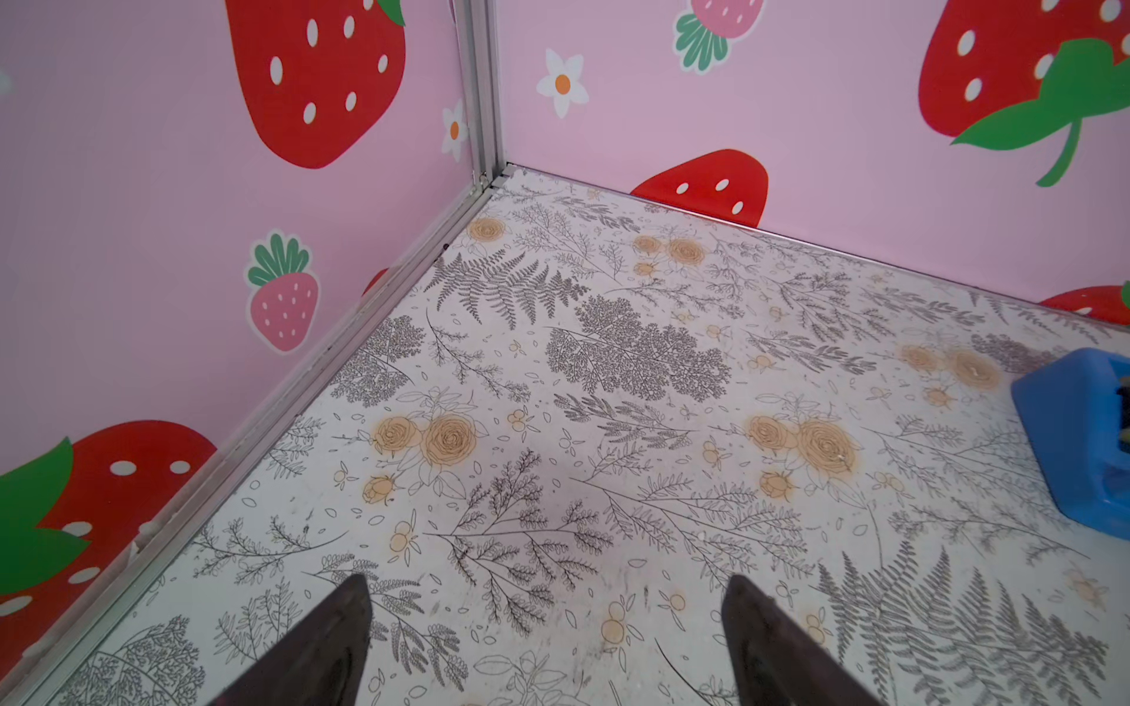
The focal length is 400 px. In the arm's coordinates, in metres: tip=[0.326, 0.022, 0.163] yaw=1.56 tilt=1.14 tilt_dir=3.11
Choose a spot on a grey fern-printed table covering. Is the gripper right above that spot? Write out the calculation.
Grey fern-printed table covering: pixel (653, 400)
Spot straight below the gripper: (544, 651)
Error right in the image ≈ 0.081 m
Error up in the image ≈ 0.148 m
Image right, in the arm's axes = (cos(yaw), sin(yaw)) = (cos(1.56), sin(1.56)) = (0.011, 1.000)
Image up, in the arm's axes = (-sin(yaw), cos(yaw)) = (-1.000, 0.011)
Move = error right × image right + error up × image up = 0.081 × (0.011, 1.000) + 0.148 × (-1.000, 0.011) = (-0.147, 0.083) m
Target = tip + move = (0.326, 0.022) + (-0.147, 0.083) = (0.179, 0.105) m
Distance to move = √((-0.147)² + 0.083²) = 0.169 m
Lined up (within 0.02 m)? 0.169 ≥ 0.02, so no
